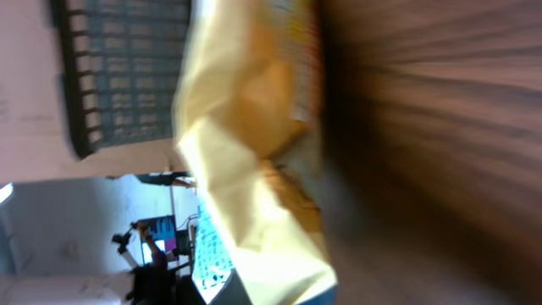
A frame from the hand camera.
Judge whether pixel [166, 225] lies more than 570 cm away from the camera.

No.

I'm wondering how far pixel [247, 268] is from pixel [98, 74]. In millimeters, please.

They're about 599 mm apart.

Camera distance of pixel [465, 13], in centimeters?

7.3 cm.

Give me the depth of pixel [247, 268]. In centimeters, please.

That's 7.0 cm.

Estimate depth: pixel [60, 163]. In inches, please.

Depth: 34.0 in.

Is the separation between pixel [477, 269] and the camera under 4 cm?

No.

